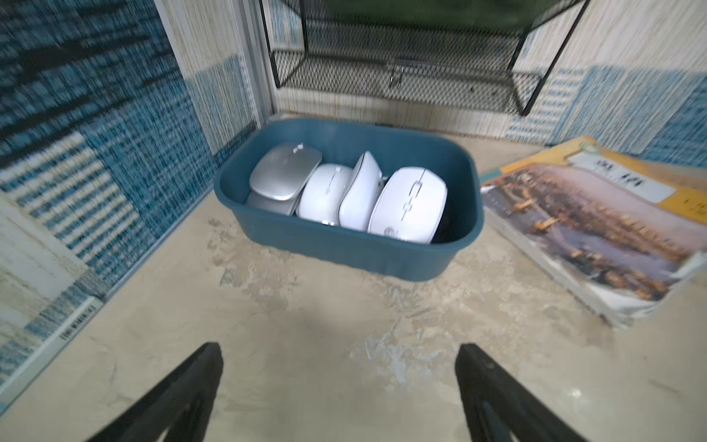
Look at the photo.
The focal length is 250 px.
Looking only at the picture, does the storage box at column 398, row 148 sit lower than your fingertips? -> Nope.
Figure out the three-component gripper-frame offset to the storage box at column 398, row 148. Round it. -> Right 7cm, up 2cm, forward 24cm.
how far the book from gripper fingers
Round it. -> Around 32cm.
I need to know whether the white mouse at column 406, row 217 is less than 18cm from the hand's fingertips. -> Yep.
